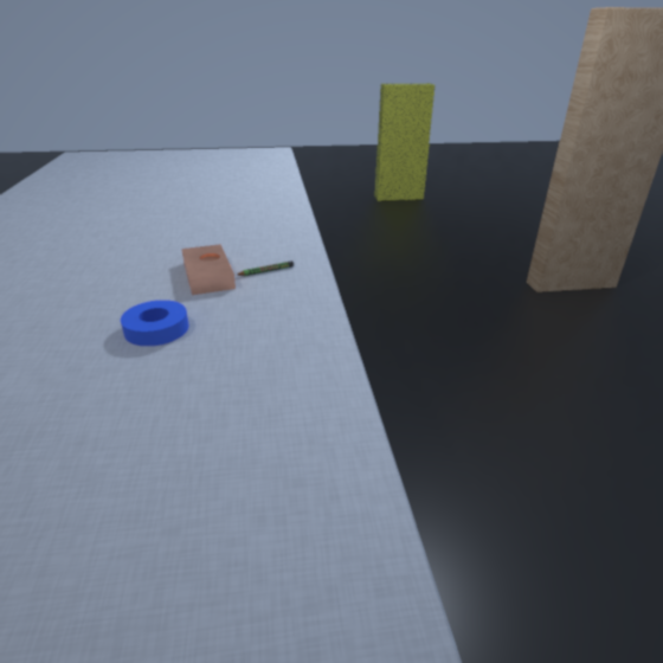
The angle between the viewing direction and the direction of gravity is 59 deg.
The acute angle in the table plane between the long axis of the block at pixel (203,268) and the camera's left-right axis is 70 deg.
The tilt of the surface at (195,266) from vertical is 89 deg.
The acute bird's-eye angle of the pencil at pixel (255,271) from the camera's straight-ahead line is 63 deg.
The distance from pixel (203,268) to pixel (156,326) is 143 mm.
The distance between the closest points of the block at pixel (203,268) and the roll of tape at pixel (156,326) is 51 mm.
